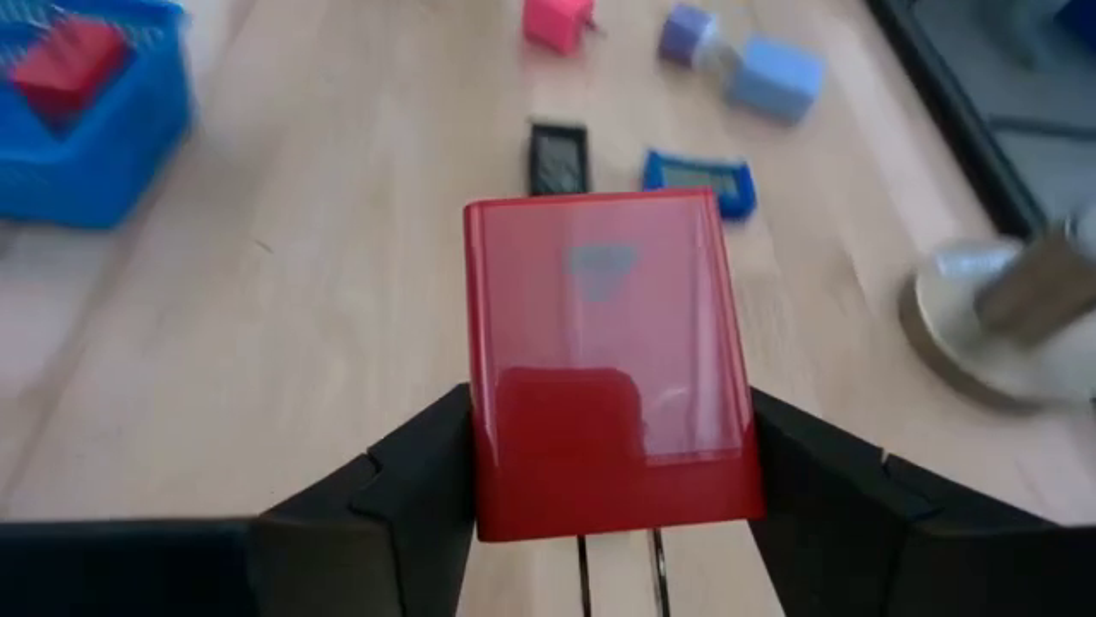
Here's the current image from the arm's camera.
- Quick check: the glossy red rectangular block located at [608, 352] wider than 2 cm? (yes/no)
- Yes.
